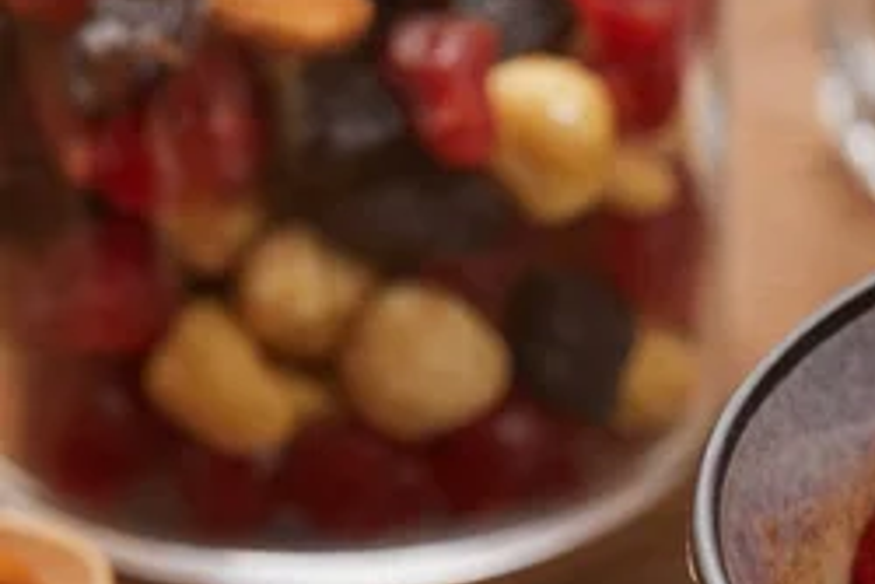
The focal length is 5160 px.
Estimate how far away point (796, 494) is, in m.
0.416
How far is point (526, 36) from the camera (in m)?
0.506
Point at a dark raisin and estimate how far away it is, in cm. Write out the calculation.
Location: (418, 215)
Opposite edges: (320, 222), (516, 211)
Apparent size = √((516 − 320)² + (222 − 211)²) = 196 px
True size ≈ 1.9 cm
Depth = focal length × true size / apparent size = 5160 × 1.9 / 196 = 50.0 cm
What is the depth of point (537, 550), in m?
0.534
